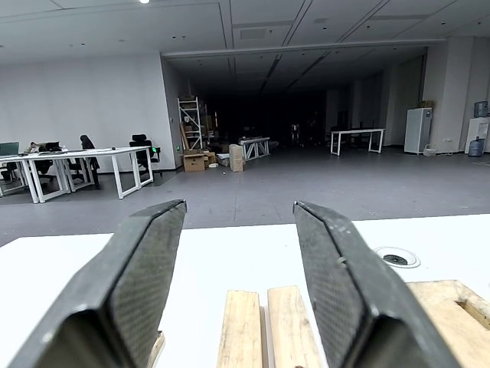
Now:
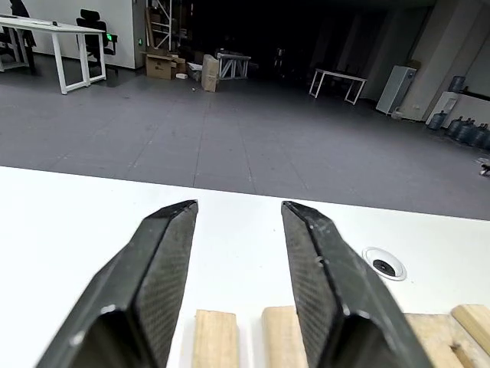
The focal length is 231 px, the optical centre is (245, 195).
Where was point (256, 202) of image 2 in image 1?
[268, 228]
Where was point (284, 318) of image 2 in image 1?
[283, 293]
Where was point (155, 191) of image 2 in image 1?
[184, 232]
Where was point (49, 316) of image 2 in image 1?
hidden
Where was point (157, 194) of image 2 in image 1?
[185, 233]
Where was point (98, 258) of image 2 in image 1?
hidden
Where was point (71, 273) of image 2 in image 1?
hidden
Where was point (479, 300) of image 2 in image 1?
out of view
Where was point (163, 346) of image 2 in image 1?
on the gripper
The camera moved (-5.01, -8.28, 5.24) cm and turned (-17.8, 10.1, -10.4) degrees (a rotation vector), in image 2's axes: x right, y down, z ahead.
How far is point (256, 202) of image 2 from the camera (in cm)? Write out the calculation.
In image 1: (268, 228)
Lens distortion: small
Without the rotation = (268, 228) rotated by (17.8, -10.1, 10.4) degrees = (227, 156)
Disparity in y = 156 - 202 = -46 px
Pixels from centre = 156 - 195 = -39 px
Depth = (focal length × move down - pixels from centre × move ahead) / disparity = (231 × (-8.28) - (-39) × 5.24) / (-46) = (-1912.68 - (-204.36)) / (-46) = -1708.32 / (-46) = 37.1 cm
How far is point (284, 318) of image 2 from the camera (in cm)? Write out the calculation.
In image 1: (283, 293)
Lens distortion: small
Without the rotation = (283, 293) rotated by (17.8, -10.1, 10.4) degrees = (230, 217)
Disparity in y = 217 - 318 = -101 px
Pixels from centre = 217 - 195 = 22 px
Depth = (focal length × move down - pixels from centre × move ahead) / disparity = (231 × (-8.28) - 22 × 5.24) / (-101) = (-1912.68 - 115.28) / (-101) = -2027.96 / (-101) = 20.1 cm
